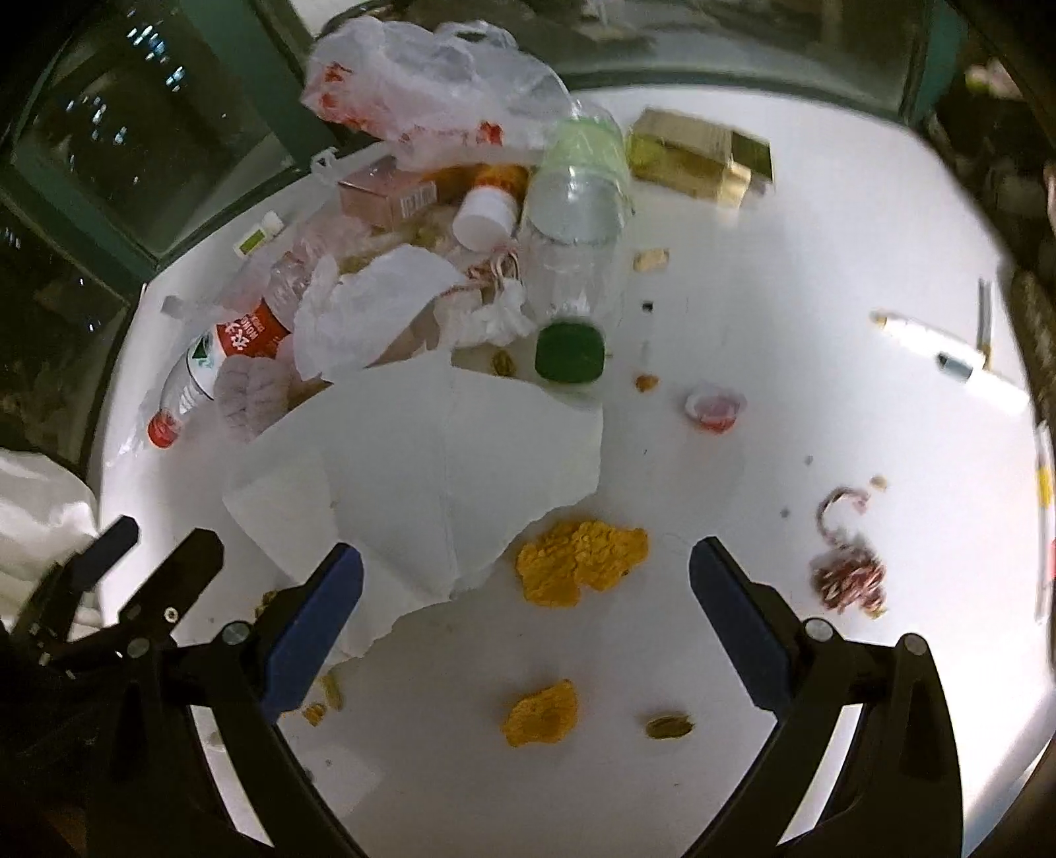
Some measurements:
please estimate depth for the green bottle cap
0.185 m
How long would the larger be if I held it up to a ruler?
0.063 m
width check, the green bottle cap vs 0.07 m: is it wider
no
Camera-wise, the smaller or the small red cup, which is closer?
the smaller
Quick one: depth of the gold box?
0.215 m
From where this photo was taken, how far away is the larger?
0.183 m
